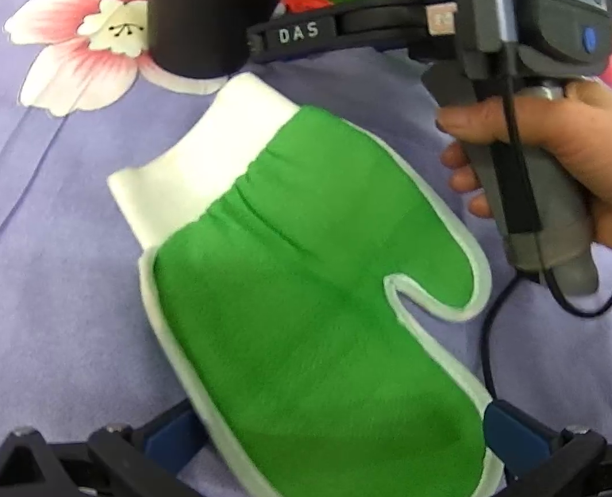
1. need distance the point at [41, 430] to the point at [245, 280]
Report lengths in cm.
10
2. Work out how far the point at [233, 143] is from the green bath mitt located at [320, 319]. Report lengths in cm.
8
